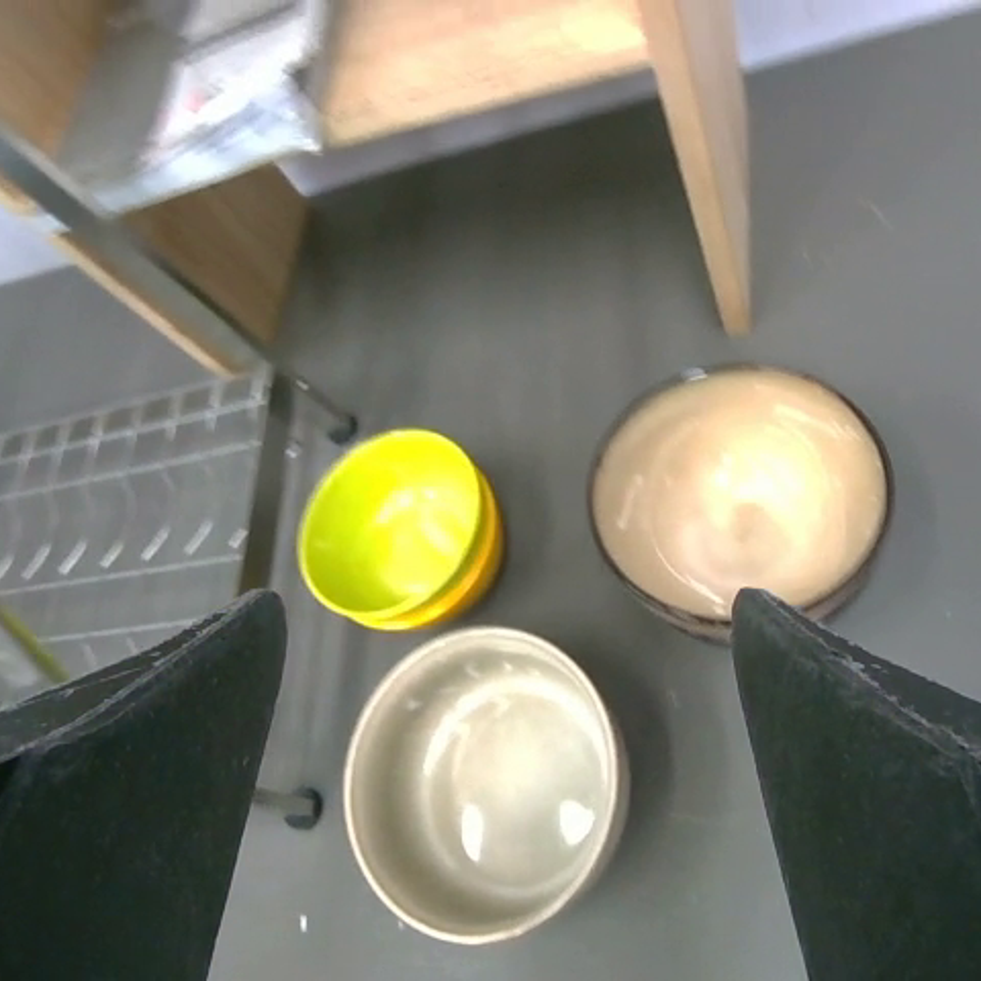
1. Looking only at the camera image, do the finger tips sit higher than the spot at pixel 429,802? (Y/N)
Y
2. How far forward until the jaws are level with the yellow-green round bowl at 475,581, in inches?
6.6
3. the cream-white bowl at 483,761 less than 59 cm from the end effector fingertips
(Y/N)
Y
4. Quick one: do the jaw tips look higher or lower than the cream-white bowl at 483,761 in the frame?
higher
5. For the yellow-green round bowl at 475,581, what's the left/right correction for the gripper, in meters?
0.024 to the left
